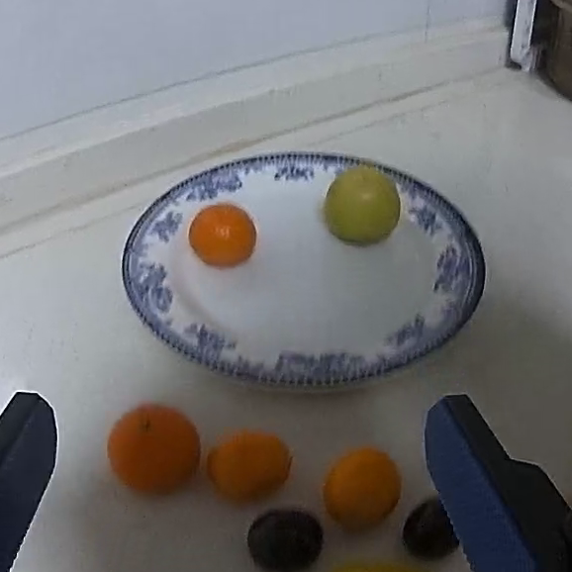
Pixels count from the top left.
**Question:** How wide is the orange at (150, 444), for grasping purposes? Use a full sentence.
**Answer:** From the image, the width of the orange at (150, 444) is estimated at 39 millimetres.

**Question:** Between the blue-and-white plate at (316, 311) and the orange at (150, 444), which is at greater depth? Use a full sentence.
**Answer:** Of the blue-and-white plate at (316, 311) and the orange at (150, 444), the camera is farther from the blue-and-white plate.

